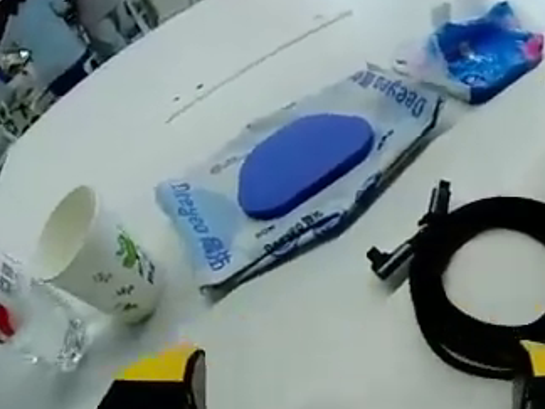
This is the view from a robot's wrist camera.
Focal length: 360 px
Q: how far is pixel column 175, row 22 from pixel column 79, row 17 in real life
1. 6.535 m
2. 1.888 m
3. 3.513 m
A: 2
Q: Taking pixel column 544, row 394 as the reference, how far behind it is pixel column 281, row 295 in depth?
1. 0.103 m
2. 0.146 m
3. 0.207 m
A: 2
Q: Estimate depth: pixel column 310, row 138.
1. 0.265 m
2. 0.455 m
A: 1
